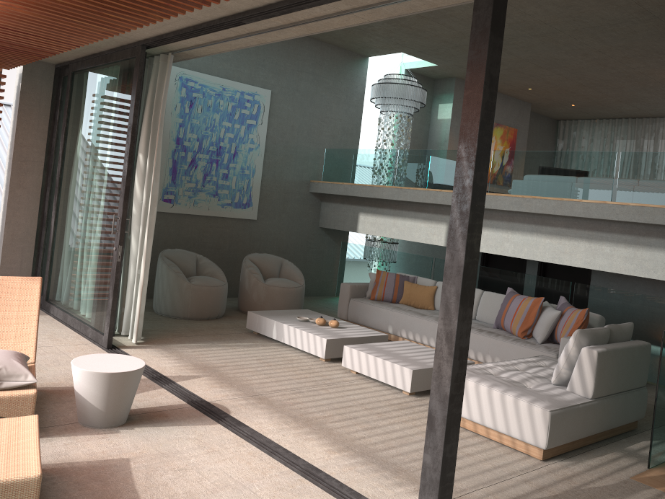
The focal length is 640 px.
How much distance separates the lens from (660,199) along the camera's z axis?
21.7 ft

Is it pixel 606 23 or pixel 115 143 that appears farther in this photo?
pixel 606 23

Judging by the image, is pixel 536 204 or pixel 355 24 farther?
pixel 536 204

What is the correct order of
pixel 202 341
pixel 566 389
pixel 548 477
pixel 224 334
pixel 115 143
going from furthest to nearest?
pixel 224 334, pixel 202 341, pixel 115 143, pixel 566 389, pixel 548 477

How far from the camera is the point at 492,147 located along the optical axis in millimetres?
12983

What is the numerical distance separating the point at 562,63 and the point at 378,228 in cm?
407

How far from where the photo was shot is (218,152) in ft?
30.9

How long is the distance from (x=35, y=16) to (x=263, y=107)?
5.28 metres

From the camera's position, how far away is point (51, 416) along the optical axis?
438cm

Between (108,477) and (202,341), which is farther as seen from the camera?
(202,341)

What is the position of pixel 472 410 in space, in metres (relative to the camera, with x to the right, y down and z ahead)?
(1.05, 1.20, 4.87)

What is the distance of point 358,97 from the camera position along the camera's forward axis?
36.5ft

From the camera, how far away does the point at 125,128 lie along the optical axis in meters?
6.15

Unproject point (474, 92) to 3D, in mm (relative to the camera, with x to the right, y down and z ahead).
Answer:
(725, -802, 3204)

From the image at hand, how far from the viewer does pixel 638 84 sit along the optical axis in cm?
1094

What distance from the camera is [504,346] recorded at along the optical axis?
6.69m

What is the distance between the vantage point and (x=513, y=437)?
4605 mm

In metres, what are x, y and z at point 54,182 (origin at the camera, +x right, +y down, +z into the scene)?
(-3.41, -0.82, 7.83)

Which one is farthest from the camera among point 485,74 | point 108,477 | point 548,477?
point 548,477

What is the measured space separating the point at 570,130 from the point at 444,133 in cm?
479

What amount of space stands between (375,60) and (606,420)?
8.17 metres

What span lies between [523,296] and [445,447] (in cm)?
414

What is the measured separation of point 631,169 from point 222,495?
5522 mm
